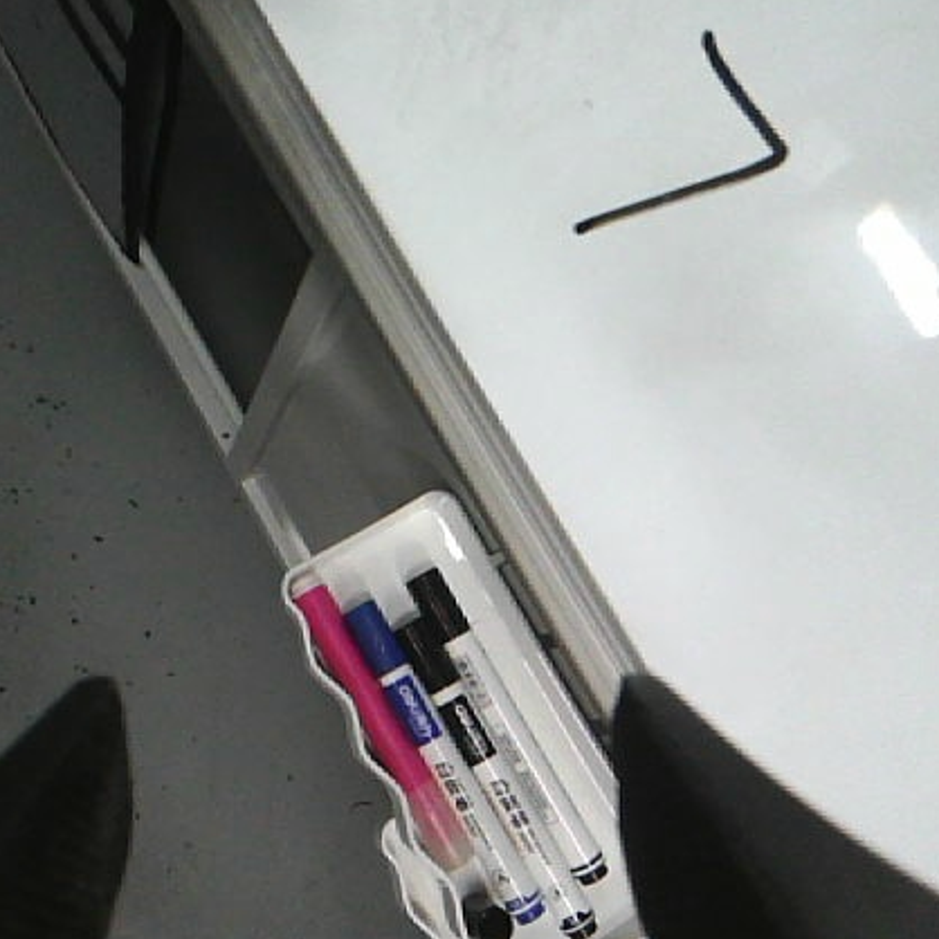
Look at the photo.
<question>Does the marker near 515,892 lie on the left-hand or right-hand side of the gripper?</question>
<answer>right</answer>
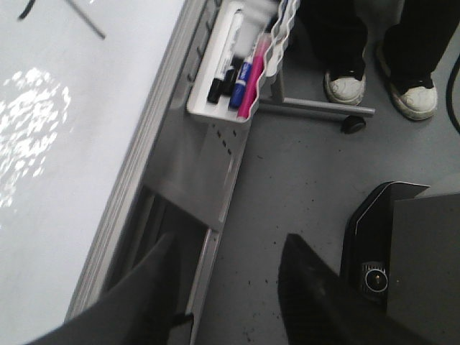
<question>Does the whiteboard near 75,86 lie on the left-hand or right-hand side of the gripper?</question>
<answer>left</answer>
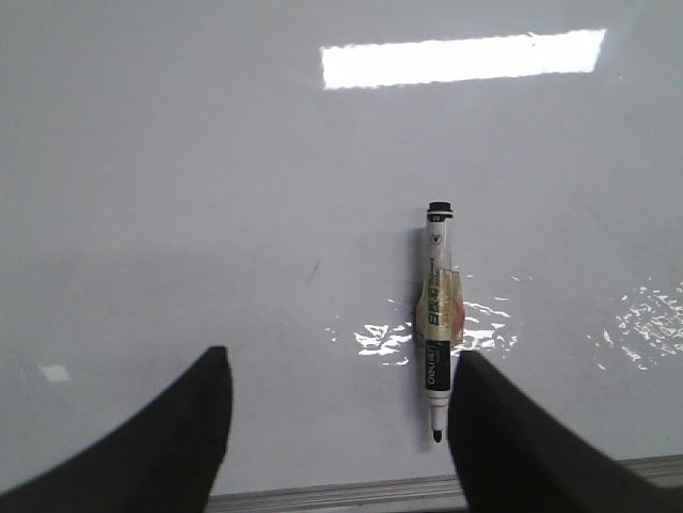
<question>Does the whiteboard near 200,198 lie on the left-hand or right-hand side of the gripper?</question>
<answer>left</answer>
